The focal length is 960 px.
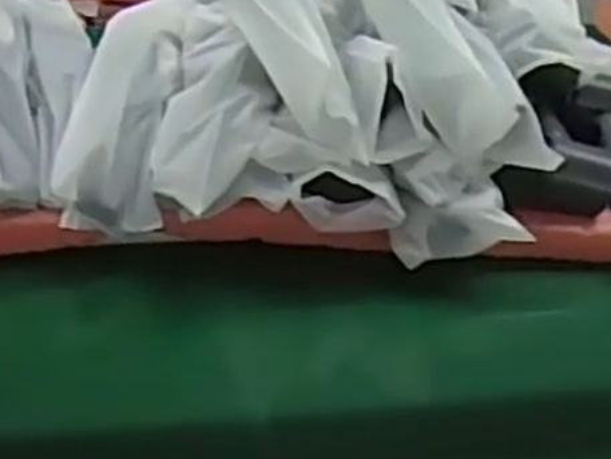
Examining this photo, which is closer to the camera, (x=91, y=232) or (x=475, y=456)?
(x=91, y=232)

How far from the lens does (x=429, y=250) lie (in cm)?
70.7

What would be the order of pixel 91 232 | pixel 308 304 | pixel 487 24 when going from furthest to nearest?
pixel 487 24 > pixel 308 304 > pixel 91 232

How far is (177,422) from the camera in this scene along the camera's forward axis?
81.9cm

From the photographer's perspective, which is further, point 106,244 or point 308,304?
point 308,304

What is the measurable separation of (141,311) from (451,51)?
0.311m

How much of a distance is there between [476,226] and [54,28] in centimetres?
35.0

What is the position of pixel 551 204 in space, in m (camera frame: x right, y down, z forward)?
(0.182, -0.019, 0.750)

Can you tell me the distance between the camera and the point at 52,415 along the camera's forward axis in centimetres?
79.2

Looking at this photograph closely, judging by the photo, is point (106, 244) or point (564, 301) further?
point (564, 301)

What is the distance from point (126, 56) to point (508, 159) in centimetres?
29.1

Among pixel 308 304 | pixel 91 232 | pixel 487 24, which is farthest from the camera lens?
pixel 487 24

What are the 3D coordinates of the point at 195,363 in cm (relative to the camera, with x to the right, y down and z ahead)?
(-9.2, 11.2, 80.3)

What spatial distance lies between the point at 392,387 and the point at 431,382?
48mm

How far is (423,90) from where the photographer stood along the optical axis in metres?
0.706

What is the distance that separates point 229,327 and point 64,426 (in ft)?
0.541

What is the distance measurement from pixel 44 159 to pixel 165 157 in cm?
8.9

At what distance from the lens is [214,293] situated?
0.768 metres

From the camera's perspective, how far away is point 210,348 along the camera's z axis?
2.619ft

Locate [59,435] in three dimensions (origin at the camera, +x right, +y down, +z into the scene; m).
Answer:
(-0.208, 0.175, 0.801)

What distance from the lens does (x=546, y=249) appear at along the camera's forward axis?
760 millimetres

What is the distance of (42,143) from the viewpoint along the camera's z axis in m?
0.677

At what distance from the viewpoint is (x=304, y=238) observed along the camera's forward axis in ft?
2.405
